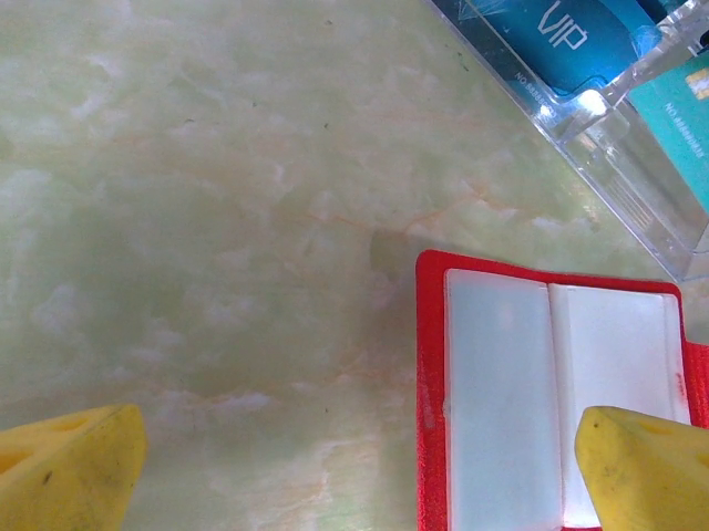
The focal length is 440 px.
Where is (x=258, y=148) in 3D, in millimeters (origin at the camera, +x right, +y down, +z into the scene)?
(-36, -43, 162)

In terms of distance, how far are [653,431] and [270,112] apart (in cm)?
15.2

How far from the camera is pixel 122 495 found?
87 mm

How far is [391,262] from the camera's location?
0.562ft

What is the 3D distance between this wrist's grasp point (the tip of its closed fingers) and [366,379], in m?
0.065

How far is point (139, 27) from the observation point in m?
0.155

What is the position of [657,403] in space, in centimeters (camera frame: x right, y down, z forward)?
(13.5, 6.2, 19.2)

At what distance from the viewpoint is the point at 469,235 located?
0.610ft

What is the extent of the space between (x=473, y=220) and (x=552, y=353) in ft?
0.213

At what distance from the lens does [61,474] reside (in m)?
0.070

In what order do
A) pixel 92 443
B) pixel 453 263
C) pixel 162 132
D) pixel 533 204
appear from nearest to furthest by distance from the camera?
1. pixel 92 443
2. pixel 162 132
3. pixel 453 263
4. pixel 533 204

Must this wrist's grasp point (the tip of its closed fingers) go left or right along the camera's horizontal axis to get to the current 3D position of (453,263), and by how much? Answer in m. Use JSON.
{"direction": "right", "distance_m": 0.038}

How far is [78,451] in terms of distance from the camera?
7.4cm

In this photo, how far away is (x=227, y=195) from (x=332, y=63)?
0.239 ft

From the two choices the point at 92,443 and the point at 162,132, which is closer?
the point at 92,443

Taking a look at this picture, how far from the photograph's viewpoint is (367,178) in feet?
0.573

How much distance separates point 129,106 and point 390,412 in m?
0.142

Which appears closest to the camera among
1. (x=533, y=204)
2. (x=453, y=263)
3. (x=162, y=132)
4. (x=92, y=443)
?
(x=92, y=443)

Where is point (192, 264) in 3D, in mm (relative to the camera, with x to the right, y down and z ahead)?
(-55, 0, 146)

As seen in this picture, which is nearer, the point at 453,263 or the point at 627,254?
the point at 453,263

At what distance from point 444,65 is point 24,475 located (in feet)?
0.667

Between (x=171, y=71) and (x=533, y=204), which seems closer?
(x=171, y=71)

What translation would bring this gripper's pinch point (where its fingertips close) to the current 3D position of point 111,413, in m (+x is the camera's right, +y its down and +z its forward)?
(-0.049, -0.001, -0.011)

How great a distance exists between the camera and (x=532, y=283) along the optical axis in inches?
7.30

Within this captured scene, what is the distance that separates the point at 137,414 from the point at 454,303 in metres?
0.113

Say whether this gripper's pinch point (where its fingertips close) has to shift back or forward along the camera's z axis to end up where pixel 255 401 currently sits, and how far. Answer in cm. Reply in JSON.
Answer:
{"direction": "forward", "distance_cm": 5.0}

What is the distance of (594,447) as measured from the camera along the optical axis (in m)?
0.088
